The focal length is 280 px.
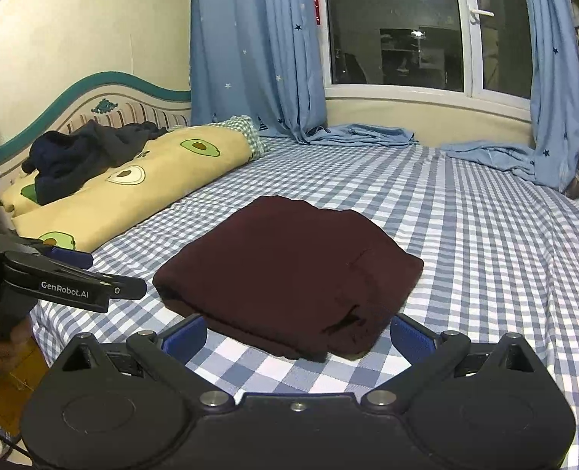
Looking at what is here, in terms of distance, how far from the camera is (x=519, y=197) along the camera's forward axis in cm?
68.5

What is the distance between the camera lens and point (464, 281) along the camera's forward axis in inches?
15.44

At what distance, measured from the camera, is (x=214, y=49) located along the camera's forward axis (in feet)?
4.97

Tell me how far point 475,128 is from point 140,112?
1835 millimetres

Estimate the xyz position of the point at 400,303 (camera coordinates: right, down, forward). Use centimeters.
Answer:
(14.4, 8.8, 34.3)

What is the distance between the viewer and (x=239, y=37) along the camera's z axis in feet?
4.64

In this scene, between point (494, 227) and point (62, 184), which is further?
point (62, 184)

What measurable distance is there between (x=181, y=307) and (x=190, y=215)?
39.7cm

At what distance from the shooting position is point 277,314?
0.32 metres

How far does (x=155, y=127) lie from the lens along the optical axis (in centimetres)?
114.7

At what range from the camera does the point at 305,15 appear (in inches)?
45.14

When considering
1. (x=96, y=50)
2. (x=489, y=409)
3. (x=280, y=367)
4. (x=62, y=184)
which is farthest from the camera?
(x=96, y=50)

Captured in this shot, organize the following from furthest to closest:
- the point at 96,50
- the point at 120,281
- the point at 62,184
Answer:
1. the point at 96,50
2. the point at 62,184
3. the point at 120,281

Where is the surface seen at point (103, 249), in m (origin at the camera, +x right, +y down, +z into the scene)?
(-0.453, 0.030, 0.586)

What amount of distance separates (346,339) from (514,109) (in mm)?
1472

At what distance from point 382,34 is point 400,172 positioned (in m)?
1.00

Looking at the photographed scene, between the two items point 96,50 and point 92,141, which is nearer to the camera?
point 92,141

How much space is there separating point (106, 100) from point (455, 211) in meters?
1.66

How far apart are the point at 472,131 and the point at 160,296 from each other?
4.909ft

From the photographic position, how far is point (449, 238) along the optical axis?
0.51m

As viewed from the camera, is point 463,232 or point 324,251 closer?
point 324,251

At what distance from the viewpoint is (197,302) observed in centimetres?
35.2

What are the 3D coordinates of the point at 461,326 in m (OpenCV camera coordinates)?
(0.225, 0.118, 0.310)
